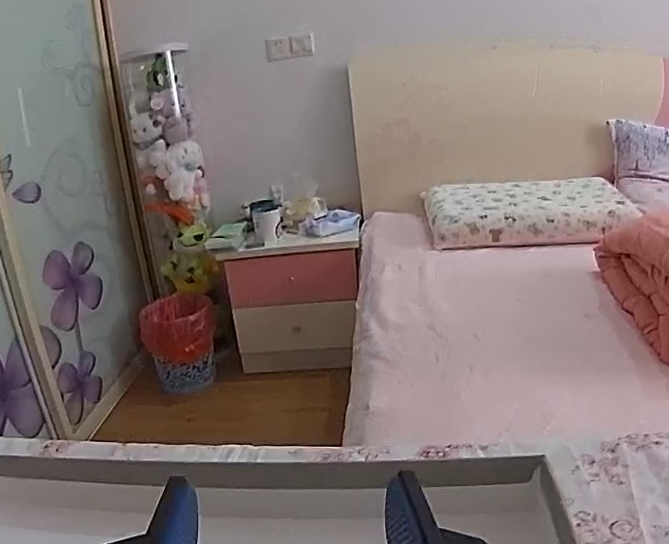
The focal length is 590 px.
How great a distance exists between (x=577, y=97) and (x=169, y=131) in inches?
56.84

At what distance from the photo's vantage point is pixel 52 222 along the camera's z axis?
5.411ft

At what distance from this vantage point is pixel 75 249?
176.7 centimetres

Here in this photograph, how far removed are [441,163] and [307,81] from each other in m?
0.56

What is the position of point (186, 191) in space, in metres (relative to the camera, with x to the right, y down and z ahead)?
(-0.517, -0.292, 2.021)

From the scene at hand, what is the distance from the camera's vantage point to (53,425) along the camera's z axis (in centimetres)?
154.4

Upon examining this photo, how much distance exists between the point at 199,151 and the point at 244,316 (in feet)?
2.04

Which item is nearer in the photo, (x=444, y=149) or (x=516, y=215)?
(x=516, y=215)

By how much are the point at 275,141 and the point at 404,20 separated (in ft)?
2.15

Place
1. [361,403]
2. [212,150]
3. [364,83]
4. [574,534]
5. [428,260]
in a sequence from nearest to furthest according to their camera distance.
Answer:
[574,534] < [361,403] < [428,260] < [364,83] < [212,150]

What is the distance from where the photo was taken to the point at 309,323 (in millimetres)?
1950

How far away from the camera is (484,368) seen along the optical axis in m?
1.03

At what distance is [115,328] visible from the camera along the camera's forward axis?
199.4 cm

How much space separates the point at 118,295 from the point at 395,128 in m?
1.16

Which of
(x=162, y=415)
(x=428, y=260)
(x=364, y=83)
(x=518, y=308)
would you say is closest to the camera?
(x=518, y=308)

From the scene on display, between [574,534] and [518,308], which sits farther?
[518,308]

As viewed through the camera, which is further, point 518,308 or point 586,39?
point 586,39

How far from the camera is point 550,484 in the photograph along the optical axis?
9.46 inches

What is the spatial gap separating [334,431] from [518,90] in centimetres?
131.7

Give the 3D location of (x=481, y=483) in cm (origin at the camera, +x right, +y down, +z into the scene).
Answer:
(7.1, 9.8, 26.0)

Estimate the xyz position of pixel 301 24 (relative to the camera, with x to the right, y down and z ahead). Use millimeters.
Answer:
(-106, -905, 2010)

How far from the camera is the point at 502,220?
1.64 metres

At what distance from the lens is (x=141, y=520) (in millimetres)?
274
